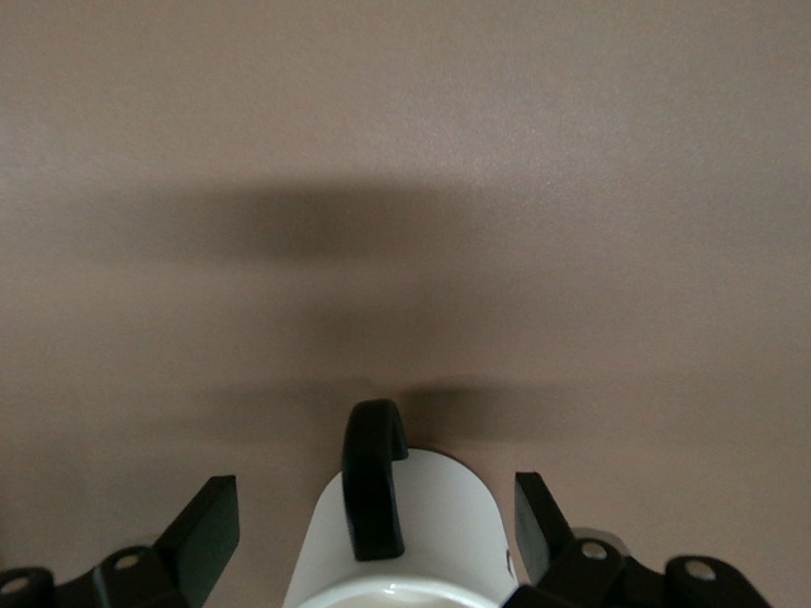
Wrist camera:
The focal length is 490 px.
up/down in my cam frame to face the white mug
down
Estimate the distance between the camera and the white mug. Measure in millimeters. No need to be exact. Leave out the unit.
157
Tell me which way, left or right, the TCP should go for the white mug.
right
